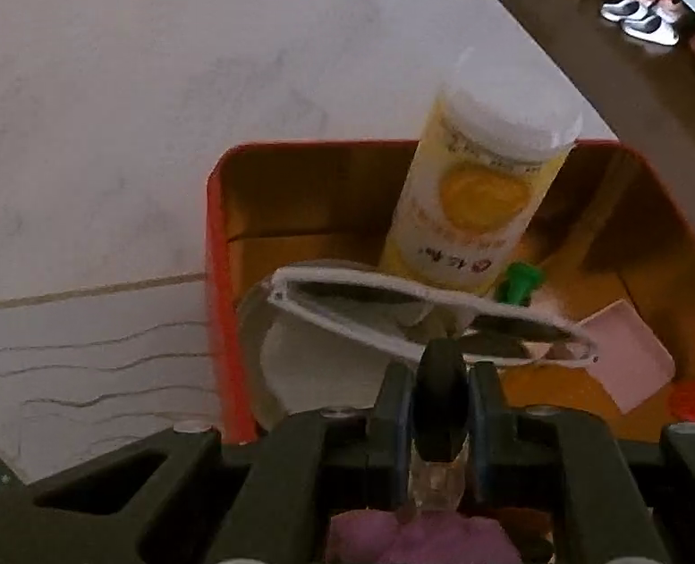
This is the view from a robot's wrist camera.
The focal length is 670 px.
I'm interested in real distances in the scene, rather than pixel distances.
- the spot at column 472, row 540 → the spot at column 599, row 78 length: 193.4 cm
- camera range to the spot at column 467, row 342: 23.2 cm
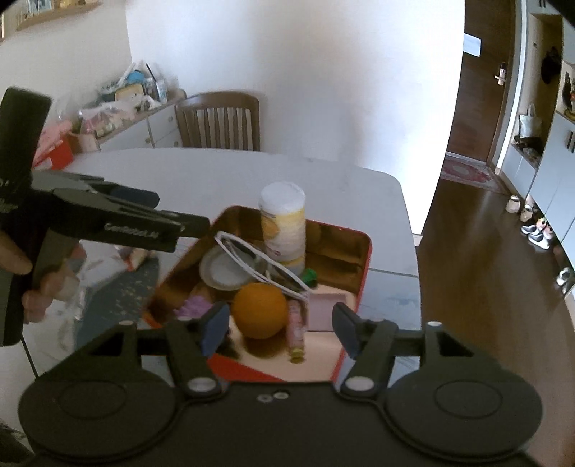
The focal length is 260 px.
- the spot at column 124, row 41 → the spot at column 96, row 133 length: 71.3 cm
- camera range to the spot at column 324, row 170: 52.3 cm
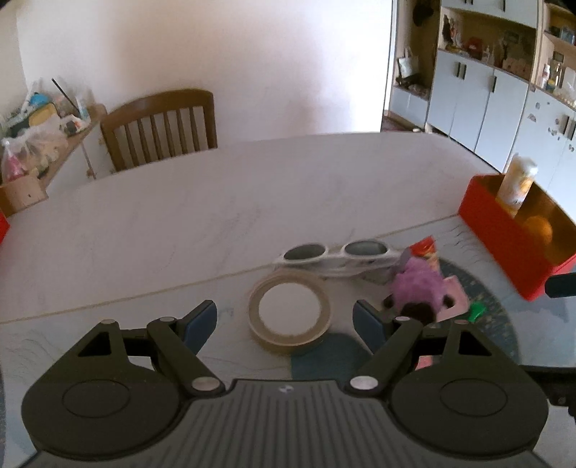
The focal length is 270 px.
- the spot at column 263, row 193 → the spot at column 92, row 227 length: 27.3 cm
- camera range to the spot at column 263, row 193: 37.9 cm
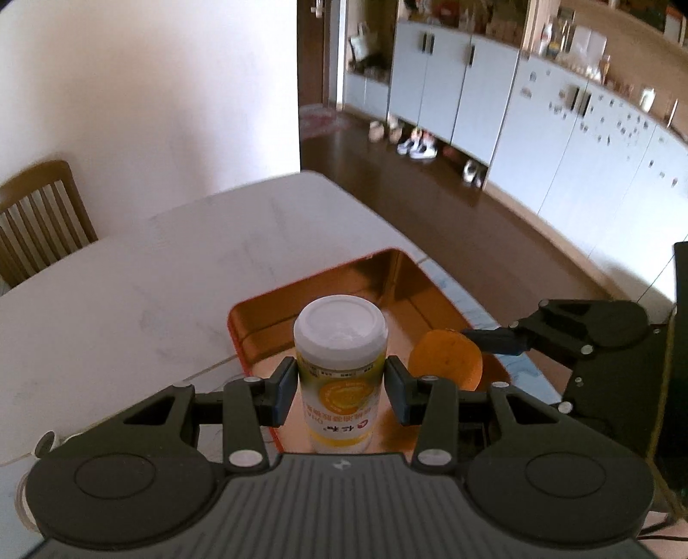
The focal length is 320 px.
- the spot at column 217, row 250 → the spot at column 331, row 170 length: 173.3 cm
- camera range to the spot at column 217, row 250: 40.1 cm
